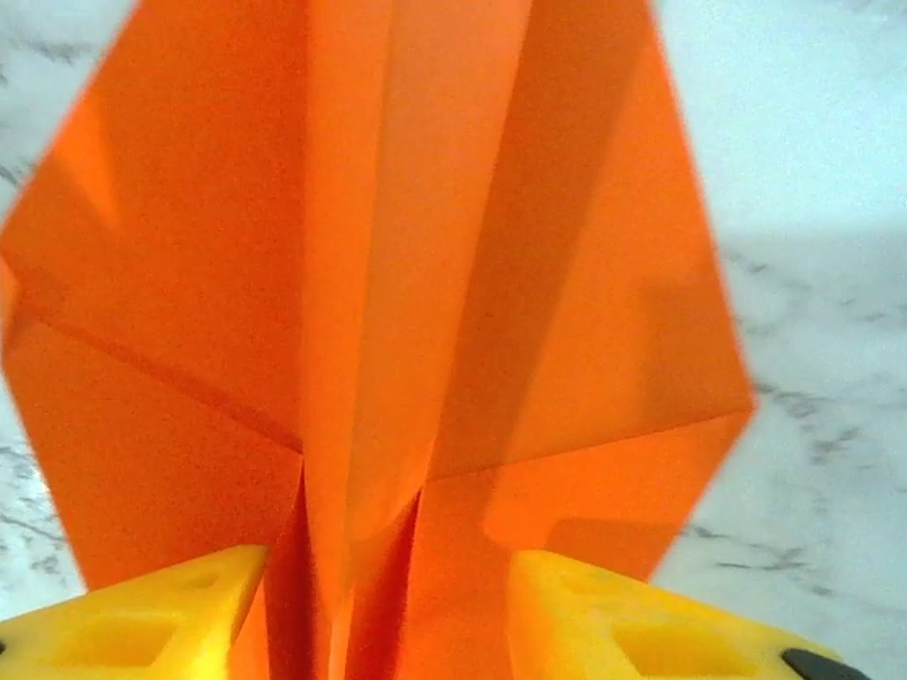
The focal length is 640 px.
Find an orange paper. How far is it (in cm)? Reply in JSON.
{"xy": [206, 303], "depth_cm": 10.4}
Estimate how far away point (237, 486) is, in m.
0.10
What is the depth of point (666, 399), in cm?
10.5
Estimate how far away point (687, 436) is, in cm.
10.5
